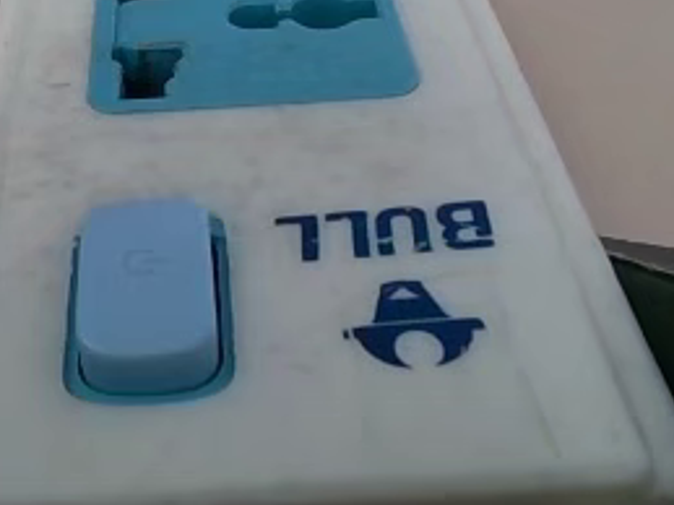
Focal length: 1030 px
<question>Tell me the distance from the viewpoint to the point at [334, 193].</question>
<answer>85mm</answer>
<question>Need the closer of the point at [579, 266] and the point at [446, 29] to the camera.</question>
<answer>the point at [579, 266]</answer>
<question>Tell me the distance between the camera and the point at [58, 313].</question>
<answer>75mm</answer>
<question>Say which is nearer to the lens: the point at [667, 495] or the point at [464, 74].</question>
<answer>the point at [667, 495]</answer>
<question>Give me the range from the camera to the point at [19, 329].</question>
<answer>74mm</answer>
